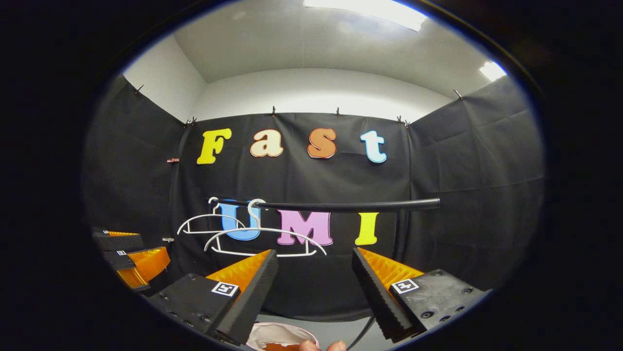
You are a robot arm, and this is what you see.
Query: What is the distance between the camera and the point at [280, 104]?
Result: 1.344 meters
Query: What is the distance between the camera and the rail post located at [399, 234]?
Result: 0.938 meters
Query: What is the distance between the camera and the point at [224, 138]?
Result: 1.015 meters
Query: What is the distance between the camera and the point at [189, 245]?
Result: 0.791 meters
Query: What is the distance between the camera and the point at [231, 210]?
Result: 0.886 meters
